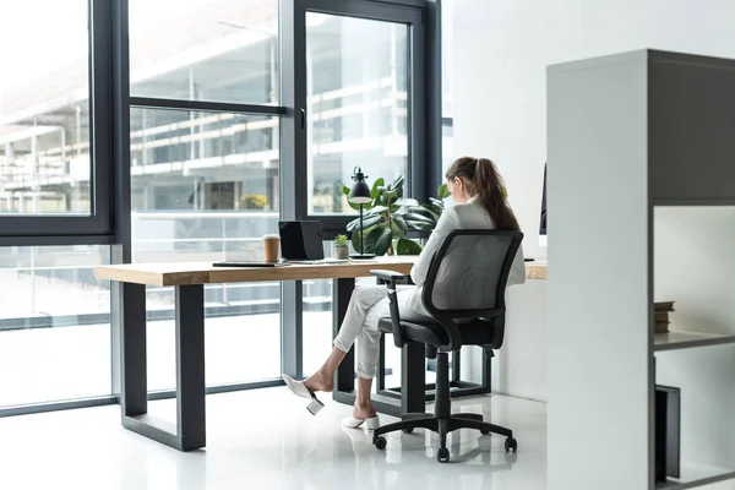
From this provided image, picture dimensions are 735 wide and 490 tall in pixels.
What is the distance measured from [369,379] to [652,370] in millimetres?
2106

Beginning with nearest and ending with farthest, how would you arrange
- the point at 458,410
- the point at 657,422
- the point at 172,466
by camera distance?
the point at 657,422, the point at 172,466, the point at 458,410

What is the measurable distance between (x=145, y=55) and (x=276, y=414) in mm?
2075

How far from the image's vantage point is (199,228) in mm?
5488

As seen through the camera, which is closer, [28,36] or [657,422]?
[657,422]

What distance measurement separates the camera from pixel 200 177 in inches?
217

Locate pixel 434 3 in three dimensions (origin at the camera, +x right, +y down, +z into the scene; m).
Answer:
(0.43, -1.57, 6.25)

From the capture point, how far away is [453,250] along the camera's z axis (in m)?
3.82

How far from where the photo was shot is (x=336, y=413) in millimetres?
4891

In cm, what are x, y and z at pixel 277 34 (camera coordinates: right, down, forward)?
(-54, -126, 579)

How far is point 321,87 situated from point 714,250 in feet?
10.6

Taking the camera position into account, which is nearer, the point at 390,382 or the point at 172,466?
the point at 172,466

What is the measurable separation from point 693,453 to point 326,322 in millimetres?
3102

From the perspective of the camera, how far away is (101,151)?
5098 millimetres

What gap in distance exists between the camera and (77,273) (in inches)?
200

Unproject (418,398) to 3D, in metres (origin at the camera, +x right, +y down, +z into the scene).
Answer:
(0.25, 0.75, 4.68)

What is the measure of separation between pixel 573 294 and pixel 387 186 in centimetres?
293

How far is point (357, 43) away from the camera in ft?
19.8

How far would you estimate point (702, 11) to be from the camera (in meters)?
4.27

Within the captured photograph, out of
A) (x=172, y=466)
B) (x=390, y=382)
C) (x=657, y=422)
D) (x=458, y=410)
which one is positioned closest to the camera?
(x=657, y=422)

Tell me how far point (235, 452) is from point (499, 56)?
2.73 metres

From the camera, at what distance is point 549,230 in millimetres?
2861

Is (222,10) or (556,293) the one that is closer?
(556,293)
